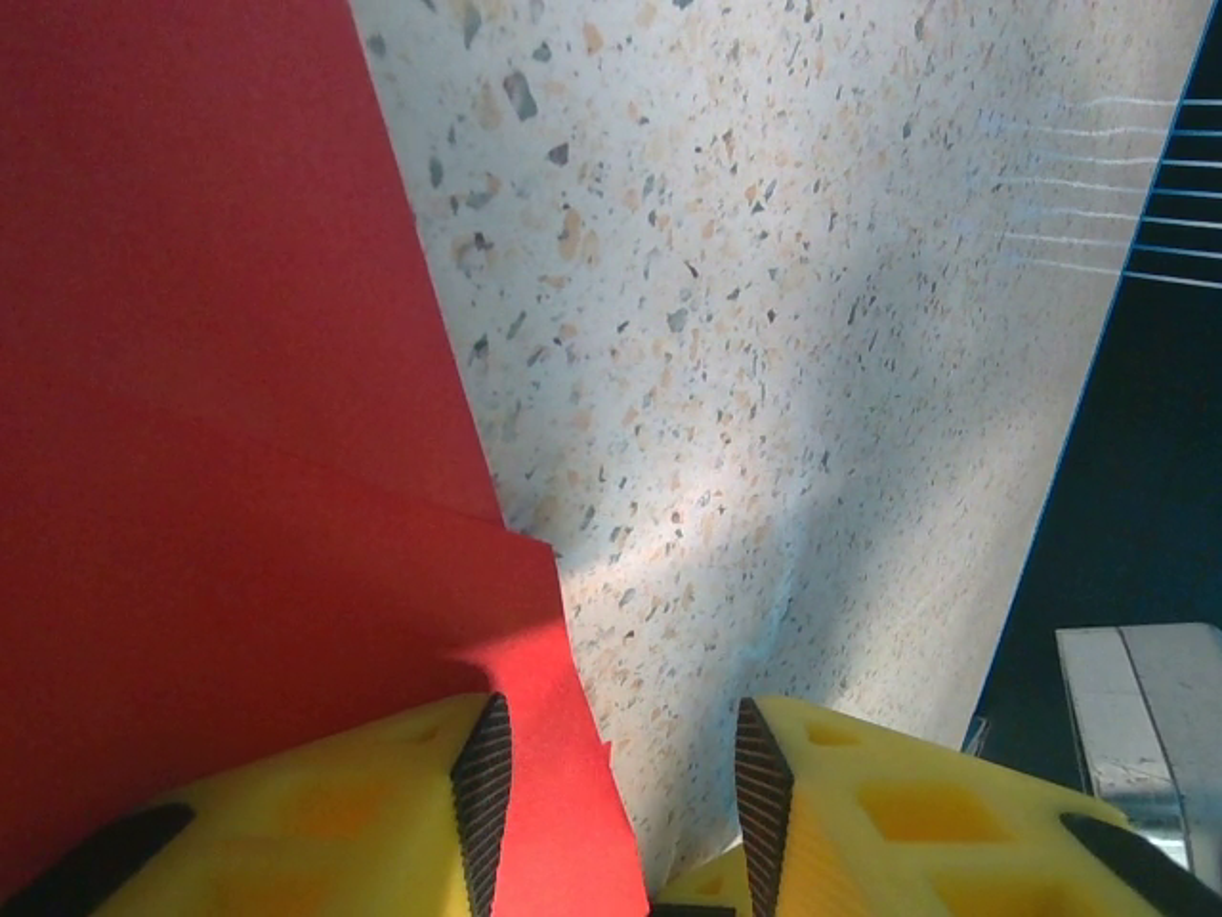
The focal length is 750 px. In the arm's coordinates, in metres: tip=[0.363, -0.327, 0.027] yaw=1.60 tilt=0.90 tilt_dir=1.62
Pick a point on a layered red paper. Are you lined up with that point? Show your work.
Layered red paper: pixel (228, 384)
Going straight down, the gripper lands at: (538, 679)
Gap right in the image ~ -0.031 m
Gap up in the image ~ 0.051 m
Image right, in the arm's axes = (cos(yaw), sin(yaw)) = (cos(1.60), sin(1.60)) = (-0.029, 1.000)
Image up, in the arm's axes = (-sin(yaw), cos(yaw)) = (-1.000, -0.029)
Move = gap right * image right + gap up * image up = -0.031 * (-0.029, 1.000) + 0.051 * (-1.000, -0.029) = (-0.050, -0.032) m
Target = tip + move = (0.363, -0.327) + (-0.050, -0.032) = (0.313, -0.359) m
Length of the move = sqrt((-0.050)**2 + (-0.032)**2) = 0.059 m
Lined up (within 0.02 m)? 0.059 >= 0.02, so no
